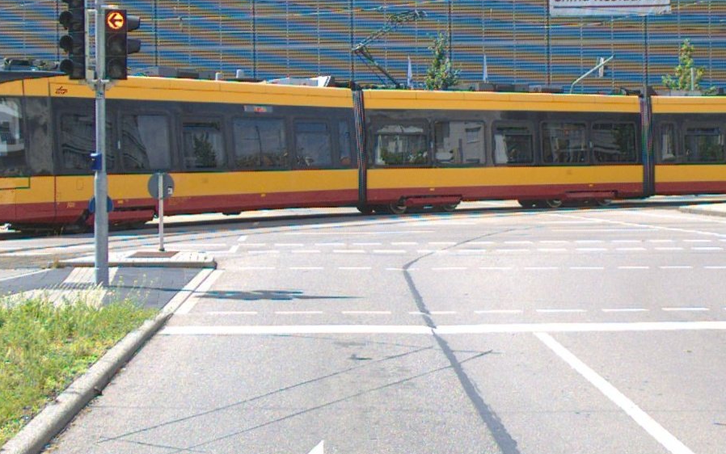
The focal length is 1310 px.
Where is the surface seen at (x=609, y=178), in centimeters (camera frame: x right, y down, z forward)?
(766, -146, 4046)

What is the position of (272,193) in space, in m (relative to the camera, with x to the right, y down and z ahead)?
(-2.25, -0.81, 32.72)

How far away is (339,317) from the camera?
13.1 m

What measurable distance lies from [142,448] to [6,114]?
20.9 m

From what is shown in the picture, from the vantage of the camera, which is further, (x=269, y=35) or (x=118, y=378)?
(x=269, y=35)

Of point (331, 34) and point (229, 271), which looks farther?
point (331, 34)

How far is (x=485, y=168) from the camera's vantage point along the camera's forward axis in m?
37.9

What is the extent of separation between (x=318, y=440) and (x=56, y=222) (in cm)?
2119

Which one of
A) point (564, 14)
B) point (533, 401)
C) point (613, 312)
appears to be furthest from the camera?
point (564, 14)

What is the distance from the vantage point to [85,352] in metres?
9.88

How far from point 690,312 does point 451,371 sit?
4.59 m

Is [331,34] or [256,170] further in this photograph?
[331,34]

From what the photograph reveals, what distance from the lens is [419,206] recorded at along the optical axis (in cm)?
3684

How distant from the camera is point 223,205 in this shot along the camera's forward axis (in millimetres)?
31287

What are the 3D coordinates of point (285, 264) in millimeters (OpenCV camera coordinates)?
(-1147, 533, 19415)

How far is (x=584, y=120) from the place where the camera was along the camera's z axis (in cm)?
3987

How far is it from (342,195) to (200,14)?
38557 millimetres

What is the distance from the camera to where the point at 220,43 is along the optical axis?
234 feet

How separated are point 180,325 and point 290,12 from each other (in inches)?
2362

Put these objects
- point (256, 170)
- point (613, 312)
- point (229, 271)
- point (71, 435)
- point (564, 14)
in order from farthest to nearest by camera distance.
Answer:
point (564, 14) → point (256, 170) → point (229, 271) → point (613, 312) → point (71, 435)

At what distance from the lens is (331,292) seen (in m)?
15.5

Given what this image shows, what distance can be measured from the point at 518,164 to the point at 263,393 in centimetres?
3032

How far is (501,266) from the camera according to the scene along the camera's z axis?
62.6 feet
